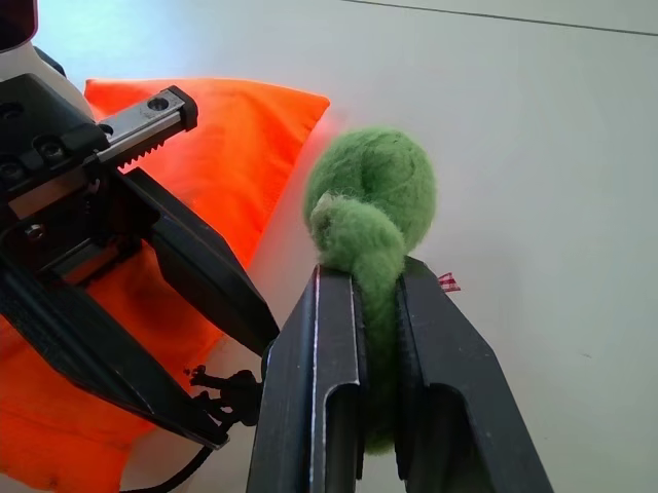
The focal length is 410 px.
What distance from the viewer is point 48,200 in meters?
0.111

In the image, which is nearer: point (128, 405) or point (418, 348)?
point (418, 348)

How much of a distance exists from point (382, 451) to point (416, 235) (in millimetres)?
43

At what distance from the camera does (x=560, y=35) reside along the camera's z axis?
0.811 feet

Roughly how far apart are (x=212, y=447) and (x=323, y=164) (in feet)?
0.249

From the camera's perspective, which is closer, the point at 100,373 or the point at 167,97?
the point at 100,373

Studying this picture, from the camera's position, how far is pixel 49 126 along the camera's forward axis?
0.373ft

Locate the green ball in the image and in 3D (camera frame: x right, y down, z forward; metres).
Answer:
(372,205), at (0.010, -0.009, 0.086)

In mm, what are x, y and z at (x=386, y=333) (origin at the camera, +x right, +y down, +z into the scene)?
(11, 15, 70)

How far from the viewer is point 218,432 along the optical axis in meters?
0.102

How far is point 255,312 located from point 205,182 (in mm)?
86

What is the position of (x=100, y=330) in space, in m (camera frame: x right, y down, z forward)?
(-0.055, 0.021, 0.099)

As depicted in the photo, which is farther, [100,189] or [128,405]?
[100,189]

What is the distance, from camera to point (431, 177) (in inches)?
3.57

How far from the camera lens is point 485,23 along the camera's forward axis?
271mm

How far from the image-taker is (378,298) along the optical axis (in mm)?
71

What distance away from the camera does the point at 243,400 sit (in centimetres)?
10.7

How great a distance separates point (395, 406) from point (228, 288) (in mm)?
62
